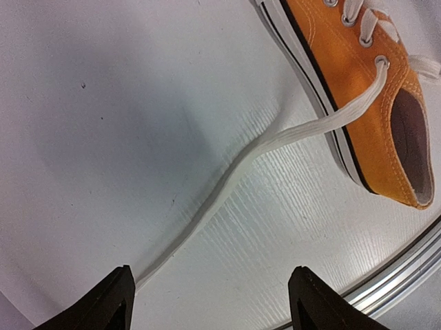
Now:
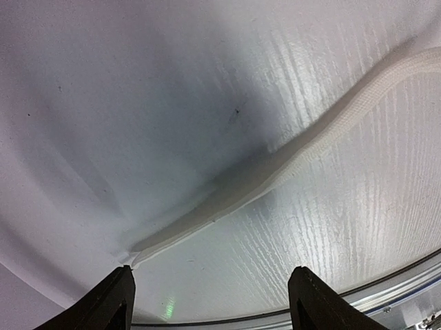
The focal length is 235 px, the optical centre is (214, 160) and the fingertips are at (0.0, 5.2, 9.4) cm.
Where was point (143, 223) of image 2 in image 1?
[137, 262]
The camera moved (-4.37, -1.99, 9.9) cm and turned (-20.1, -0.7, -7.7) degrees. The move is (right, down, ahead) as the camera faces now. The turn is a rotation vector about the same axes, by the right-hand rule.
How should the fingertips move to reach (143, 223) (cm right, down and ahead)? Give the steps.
Match in image 1: (137, 262)
Lens distortion: too large to triangulate
Depth: about 12.4 cm
Right of the camera: about -4.0 cm
Down from the camera: about 3.5 cm
From the fingertips = (right, down, depth) - fingertips = (-4.0, 3.5, 12.4) - (0.0, 5.2, 9.4) = (-4.0, -1.7, 3.0) cm
Is that point where the fingertips would close? no
